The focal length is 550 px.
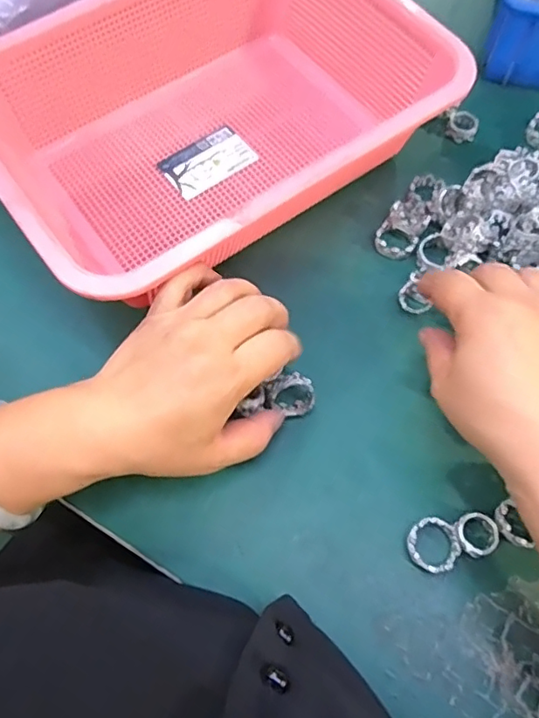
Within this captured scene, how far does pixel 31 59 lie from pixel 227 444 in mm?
298

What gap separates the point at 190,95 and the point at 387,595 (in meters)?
0.390

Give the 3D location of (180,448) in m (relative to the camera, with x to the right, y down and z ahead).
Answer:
(-0.046, 0.046, 0.282)

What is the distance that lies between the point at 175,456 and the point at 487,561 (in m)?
0.182

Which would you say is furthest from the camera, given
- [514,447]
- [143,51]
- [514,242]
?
[143,51]

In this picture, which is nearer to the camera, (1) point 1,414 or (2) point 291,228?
(1) point 1,414

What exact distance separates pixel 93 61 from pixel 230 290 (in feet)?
0.762

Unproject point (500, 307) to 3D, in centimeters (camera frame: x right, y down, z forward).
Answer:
(10.9, -2.5, 26.6)

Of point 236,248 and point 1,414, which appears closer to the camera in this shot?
point 1,414

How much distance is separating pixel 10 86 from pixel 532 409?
0.382 m

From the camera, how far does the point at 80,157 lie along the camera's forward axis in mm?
416

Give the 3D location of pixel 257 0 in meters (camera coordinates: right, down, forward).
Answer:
(-0.010, -0.293, 0.440)

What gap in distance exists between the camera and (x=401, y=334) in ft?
1.193

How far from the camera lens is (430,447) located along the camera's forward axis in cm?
33.8

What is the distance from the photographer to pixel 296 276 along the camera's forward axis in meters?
0.381

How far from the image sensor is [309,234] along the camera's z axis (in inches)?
15.59

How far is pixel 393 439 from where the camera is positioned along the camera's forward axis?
0.339 m

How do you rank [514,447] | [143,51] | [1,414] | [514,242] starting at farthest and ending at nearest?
[143,51] > [514,242] > [1,414] > [514,447]

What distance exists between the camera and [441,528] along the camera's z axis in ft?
1.048

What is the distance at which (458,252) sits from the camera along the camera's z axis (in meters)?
0.366

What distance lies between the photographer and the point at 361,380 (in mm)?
353

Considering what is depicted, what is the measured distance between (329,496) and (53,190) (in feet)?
0.952

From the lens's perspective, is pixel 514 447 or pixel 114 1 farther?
pixel 114 1
